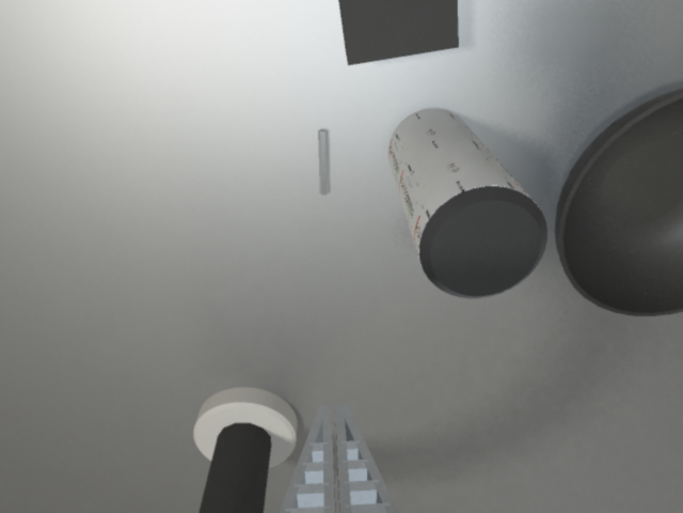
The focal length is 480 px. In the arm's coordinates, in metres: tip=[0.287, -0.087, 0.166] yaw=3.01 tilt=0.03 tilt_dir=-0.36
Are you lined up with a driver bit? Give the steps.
Driver bit: at (323, 161)
Spot straight below the gripper: (332, 152)
Error right in the picture ≈ -0.006 m
Error up in the picture ≈ -0.004 m
Picture right, in the arm's axes = (cos(yaw), sin(yaw)) = (cos(3.01), sin(3.01)) = (-0.991, 0.131)
Picture up, in the arm's axes = (-sin(yaw), cos(yaw)) = (-0.131, -0.991)
Move = error right × picture right + error up × picture up = -0.006 × (-0.991, 0.131) + (-0.004) × (-0.131, -0.991) = (0.006, 0.003) m
Goal = tip + move = (0.287, -0.087) + (0.006, 0.003) = (0.293, -0.084) m
Distance to move = √(0.006² + 0.003²) = 0.007 m
Lined up (within 0.02 m)? 0.007 < 0.02, so yes
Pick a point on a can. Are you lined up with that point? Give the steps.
Can: at (463, 207)
Spot straight below the gripper: (332, 152)
Error right in the picture ≈ 0.052 m
Error up in the picture ≈ 0.021 m (as if seen from straight overhead; perspective puts the point's pixel below the landing spot)
Picture right, in the arm's axes = (cos(yaw), sin(yaw)) = (cos(3.01), sin(3.01)) = (-0.991, 0.131)
Picture up, in the arm's axes = (-sin(yaw), cos(yaw)) = (-0.131, -0.991)
Move = error right × picture right + error up × picture up = 0.052 × (-0.991, 0.131) + 0.021 × (-0.131, -0.991) = (-0.054, -0.014) m
Goal = tip + move = (0.287, -0.087) + (-0.054, -0.014) = (0.233, -0.101) m
Distance to move = √((-0.054)² + (-0.014)²) = 0.056 m
Lined up (within 0.02 m)? 0.056 ≥ 0.02, so no
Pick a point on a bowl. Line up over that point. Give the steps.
Bowl: at (628, 213)
Spot straight below the gripper: (332, 152)
Error right in the picture ≈ 0.204 m
Error up in the picture ≈ -0.047 m
Picture right, in the arm's axes = (cos(yaw), sin(yaw)) = (cos(3.01), sin(3.01)) = (-0.991, 0.131)
Picture up, in the arm's axes = (-sin(yaw), cos(yaw)) = (-0.131, -0.991)
Move = error right × picture right + error up × picture up = 0.204 × (-0.991, 0.131) + (-0.047) × (-0.131, -0.991) = (-0.196, 0.073) m
Goal = tip + move = (0.287, -0.087) + (-0.196, 0.073) = (0.091, -0.014) m
Distance to move = √((-0.196)² + 0.073²) = 0.209 m
Lined up before moving (within 0.02 m)? 0.209 ≥ 0.02, so no
